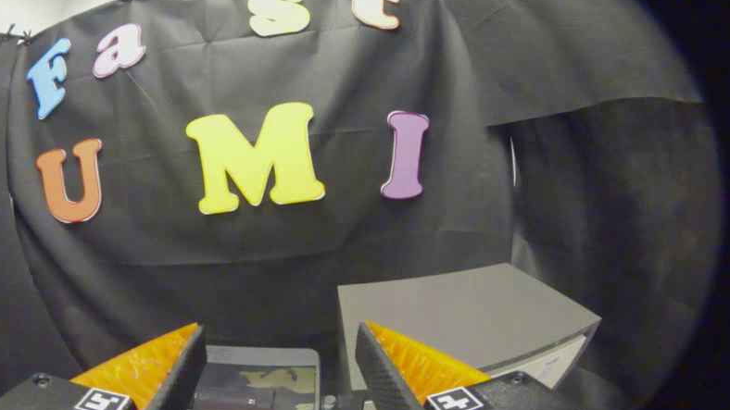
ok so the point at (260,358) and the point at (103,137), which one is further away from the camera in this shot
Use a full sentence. Looking at the point at (260,358) and the point at (103,137), the one further back is the point at (260,358).
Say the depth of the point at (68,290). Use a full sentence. From where the picture was taken, the point at (68,290) is about 12.6 inches away.
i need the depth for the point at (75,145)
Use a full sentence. Relative to the camera, the point at (75,145) sits at a depth of 11.4 inches.
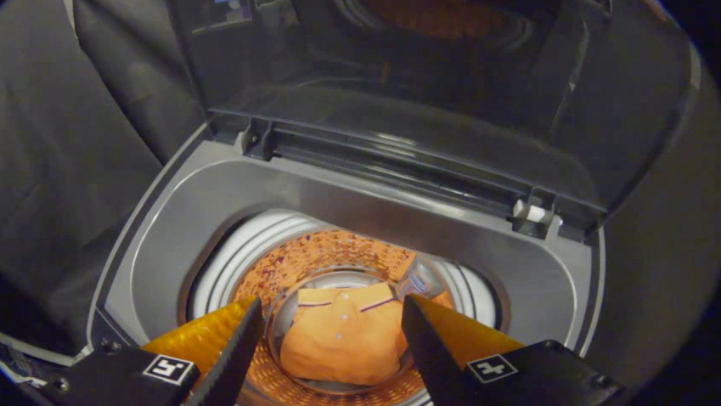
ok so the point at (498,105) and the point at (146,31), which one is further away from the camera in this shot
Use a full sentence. Looking at the point at (498,105) and the point at (146,31), the one further back is the point at (146,31).
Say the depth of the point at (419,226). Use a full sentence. From where the picture was taken, the point at (419,226) is about 8.2 inches away.
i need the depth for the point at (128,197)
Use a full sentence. Relative to the camera, the point at (128,197) sits at a depth of 29.4 inches.
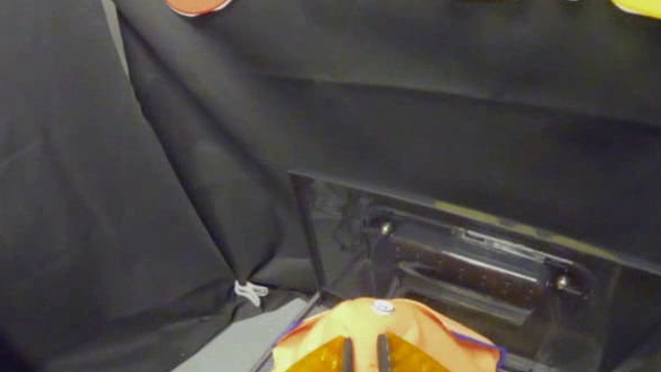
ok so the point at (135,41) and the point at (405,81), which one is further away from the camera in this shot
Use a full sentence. Looking at the point at (135,41) and the point at (405,81), the one further back is the point at (135,41).
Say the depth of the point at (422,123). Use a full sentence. From where the picture was taken, the point at (422,123) is about 22.2 inches away.
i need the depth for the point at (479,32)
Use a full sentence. Relative to the camera, the point at (479,32) sits at a depth of 16.3 inches.
